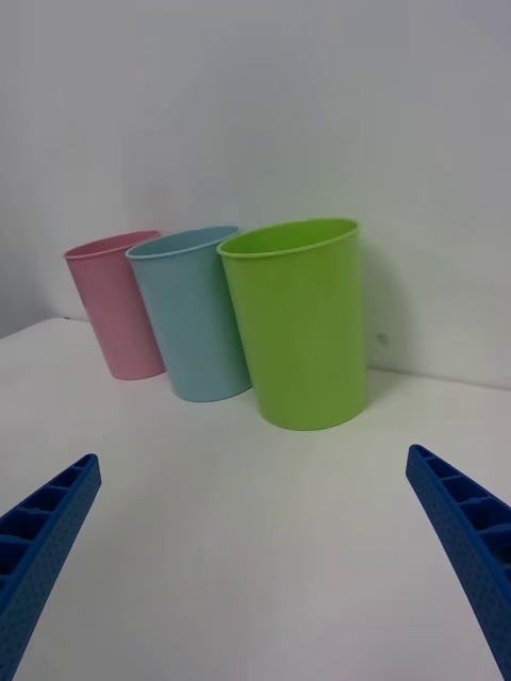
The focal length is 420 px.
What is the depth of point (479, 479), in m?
0.39
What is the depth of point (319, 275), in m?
0.42
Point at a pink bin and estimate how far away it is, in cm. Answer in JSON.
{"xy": [105, 282], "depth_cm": 63.9}
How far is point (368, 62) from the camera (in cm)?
44.2
